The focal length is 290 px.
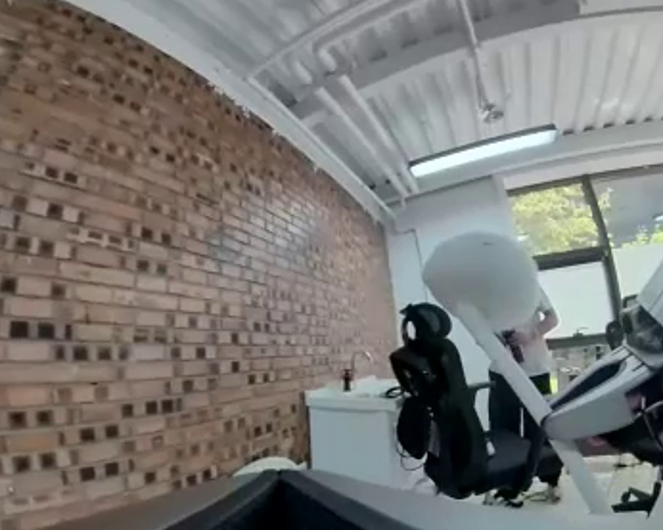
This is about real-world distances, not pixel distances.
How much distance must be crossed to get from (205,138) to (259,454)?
1514mm

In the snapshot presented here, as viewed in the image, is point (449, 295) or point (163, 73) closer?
point (449, 295)

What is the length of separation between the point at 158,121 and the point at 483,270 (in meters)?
1.305

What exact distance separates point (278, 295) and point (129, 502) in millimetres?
1142

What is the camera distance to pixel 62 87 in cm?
68.7

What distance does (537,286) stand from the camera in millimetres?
243

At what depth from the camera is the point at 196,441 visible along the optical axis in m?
0.853

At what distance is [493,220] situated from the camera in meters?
2.949

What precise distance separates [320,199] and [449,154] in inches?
43.12

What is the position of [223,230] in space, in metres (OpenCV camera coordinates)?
(-0.474, -0.165, 1.238)

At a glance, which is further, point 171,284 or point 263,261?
point 263,261

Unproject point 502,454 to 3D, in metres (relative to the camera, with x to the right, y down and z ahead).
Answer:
(0.807, 0.793, 1.063)

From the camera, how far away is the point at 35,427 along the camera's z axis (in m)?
0.425

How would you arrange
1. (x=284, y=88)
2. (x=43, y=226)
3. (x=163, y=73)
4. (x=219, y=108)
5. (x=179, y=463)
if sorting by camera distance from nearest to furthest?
(x=43, y=226) → (x=179, y=463) → (x=163, y=73) → (x=219, y=108) → (x=284, y=88)

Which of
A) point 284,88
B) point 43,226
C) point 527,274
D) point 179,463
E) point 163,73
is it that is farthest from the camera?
point 284,88

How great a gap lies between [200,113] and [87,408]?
1351 millimetres

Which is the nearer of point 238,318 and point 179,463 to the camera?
point 179,463

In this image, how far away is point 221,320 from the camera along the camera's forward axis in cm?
110.8

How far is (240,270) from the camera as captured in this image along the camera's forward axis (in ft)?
4.192

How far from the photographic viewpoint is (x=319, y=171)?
227.2 centimetres

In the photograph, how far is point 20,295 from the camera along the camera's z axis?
49.3 cm

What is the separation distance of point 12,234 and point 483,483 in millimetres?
1806

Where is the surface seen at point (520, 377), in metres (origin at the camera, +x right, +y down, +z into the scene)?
(0.173, 0.093, 0.232)
